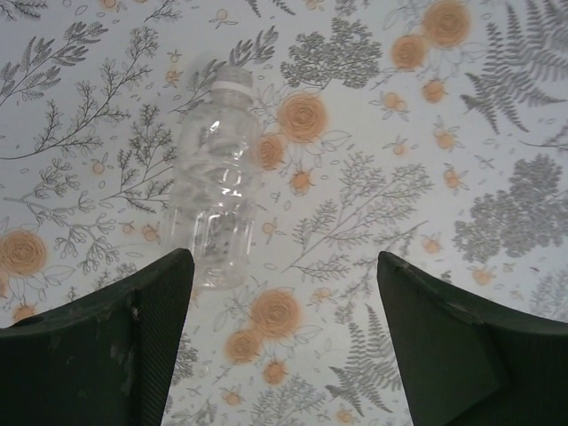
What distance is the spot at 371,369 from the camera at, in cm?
~32.4 cm
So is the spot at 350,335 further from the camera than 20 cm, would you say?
Yes
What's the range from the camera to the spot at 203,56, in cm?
~28.2 cm
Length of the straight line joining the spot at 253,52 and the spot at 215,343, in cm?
~25.3 cm
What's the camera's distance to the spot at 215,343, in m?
~0.310 m
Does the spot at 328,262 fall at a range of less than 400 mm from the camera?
Yes
